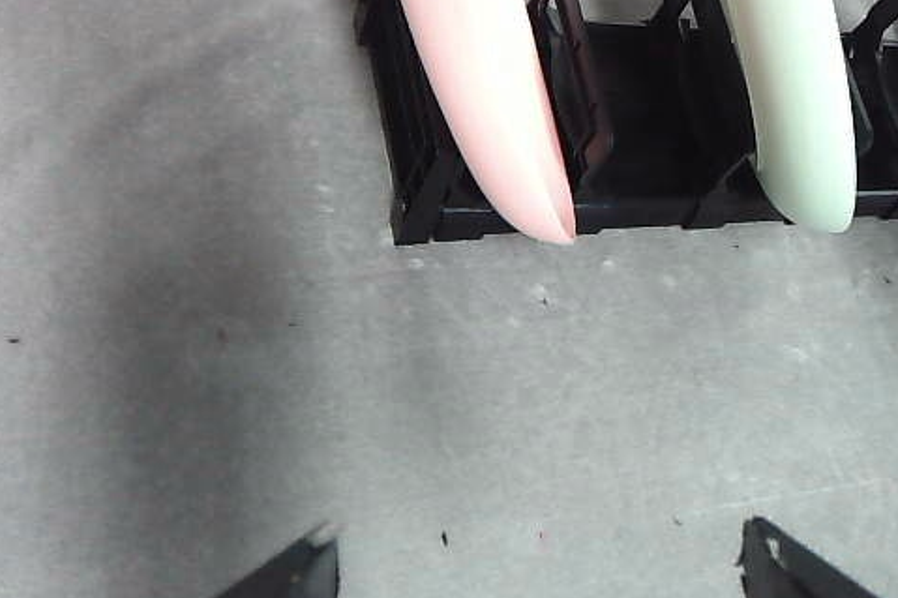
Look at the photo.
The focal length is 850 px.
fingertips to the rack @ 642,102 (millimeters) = 52 to the right, 33 up and 370 forward
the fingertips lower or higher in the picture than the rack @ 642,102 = lower
